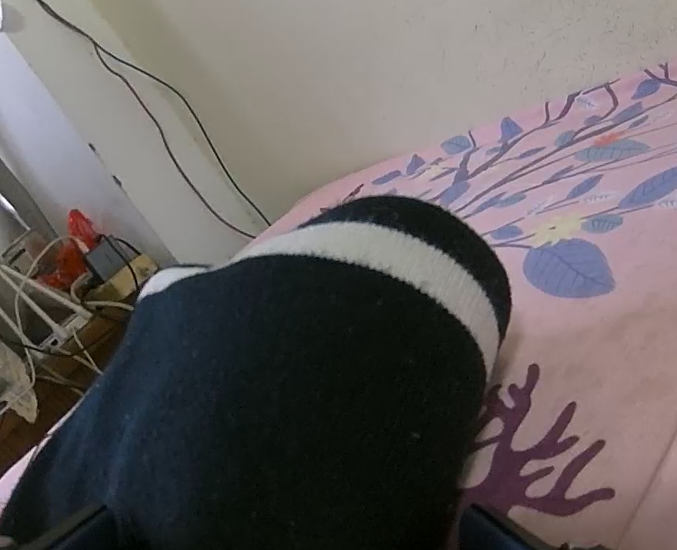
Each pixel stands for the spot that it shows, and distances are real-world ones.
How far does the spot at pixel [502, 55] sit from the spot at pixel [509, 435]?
About 43.8 cm apart.

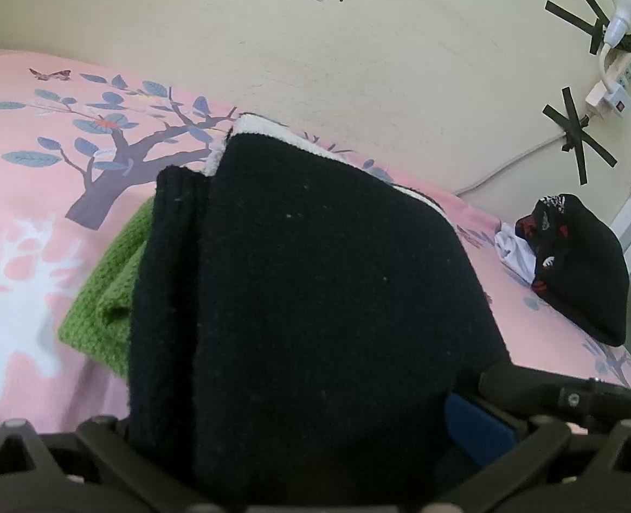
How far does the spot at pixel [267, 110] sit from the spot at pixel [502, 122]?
About 37.4 cm apart.

